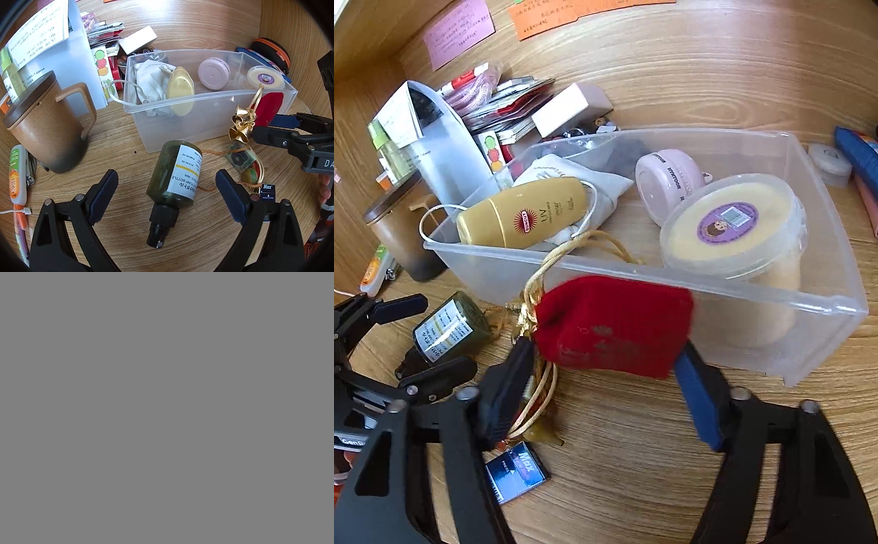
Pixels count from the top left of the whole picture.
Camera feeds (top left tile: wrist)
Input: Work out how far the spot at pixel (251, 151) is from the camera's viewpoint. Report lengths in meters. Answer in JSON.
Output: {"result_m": 0.120}
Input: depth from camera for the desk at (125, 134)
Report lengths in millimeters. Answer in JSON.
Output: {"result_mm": 175}
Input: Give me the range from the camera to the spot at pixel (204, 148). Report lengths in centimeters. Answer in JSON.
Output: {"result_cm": 15.6}
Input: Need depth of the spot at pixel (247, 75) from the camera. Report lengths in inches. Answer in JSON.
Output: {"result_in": 6.2}
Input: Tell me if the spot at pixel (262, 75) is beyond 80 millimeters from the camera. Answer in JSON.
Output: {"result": true}
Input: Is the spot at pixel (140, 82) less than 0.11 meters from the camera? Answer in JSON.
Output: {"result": false}
